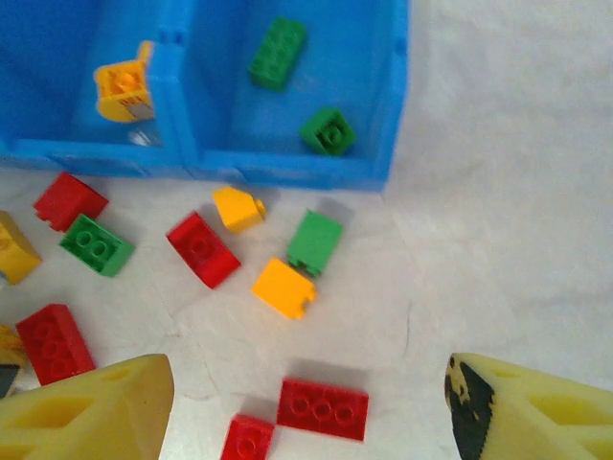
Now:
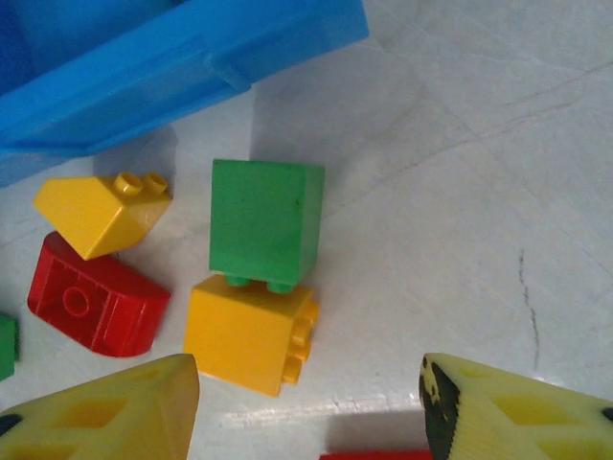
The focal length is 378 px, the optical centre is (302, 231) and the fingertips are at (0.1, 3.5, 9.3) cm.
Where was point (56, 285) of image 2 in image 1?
[192, 234]
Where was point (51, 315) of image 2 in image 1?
[180, 248]
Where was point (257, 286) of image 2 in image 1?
[301, 266]
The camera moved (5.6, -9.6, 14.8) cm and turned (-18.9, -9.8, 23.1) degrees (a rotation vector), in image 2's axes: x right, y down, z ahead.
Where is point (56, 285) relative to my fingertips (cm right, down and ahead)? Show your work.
In image 1: (192, 234)
Lens distortion: small
Corrected for the turn = (192, 234) rotated by (18.9, 9.8, -23.1) degrees = (241, 142)
Parallax in x = 241 - 56 = 185 px
Pixels from centre = 241 - 302 = -61 px
Depth = (focal length * move right - pixels from centre * move ahead) / parallax = (378 * 5.6 - (-61) * 14.8) / 185 = (2116.8 - (-902.8)) / 185 = 3019.6 / 185 = 16.3 cm
Right of the camera = (x - centre x) * depth / focal length = (56 - 302) * 16.3 / 378 = -10.6 cm
Down from the camera = (y - centre y) * depth / focal length = (285 - 231) * 16.3 / 378 = 2.3 cm
Offset = (right, down, depth) - fingertips = (-10.6, 2.3, 16.3) - (0.1, 3.5, 9.3) = (-10.7, -1.2, 7.0) cm
Would closing now pinch that exact spot? no
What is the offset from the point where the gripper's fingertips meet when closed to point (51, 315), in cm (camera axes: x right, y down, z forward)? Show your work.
In image 1: (180, 248)
Lens distortion: small
Corrected for the turn = (180, 248) rotated by (18.9, 9.8, -23.1) degrees = (237, 159)
Parallax in x = 237 - 51 = 186 px
Pixels from centre = 237 - 302 = -65 px
Depth = (focal length * move right - pixels from centre * move ahead) / parallax = (378 * 5.6 - (-65) * 14.8) / 186 = (2116.8 - (-962)) / 186 = 3078.8 / 186 = 16.6 cm
Right of the camera: about -11.2 cm
Down from the camera: about 3.8 cm
Offset = (right, down, depth) - fingertips = (-11.2, 3.8, 16.6) - (0.1, 3.5, 9.3) = (-11.3, 0.3, 7.3) cm
Would closing now pinch that exact spot? no
